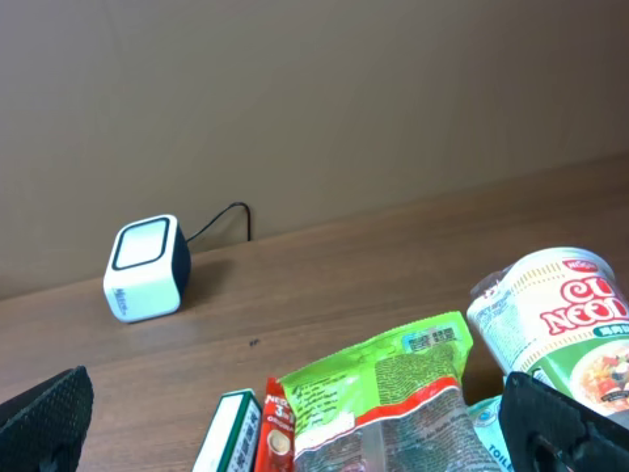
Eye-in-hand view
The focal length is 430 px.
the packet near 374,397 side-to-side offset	Right 5 cm.
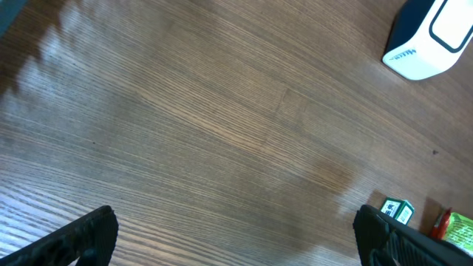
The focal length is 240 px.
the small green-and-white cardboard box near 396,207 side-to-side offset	Right 24 cm.
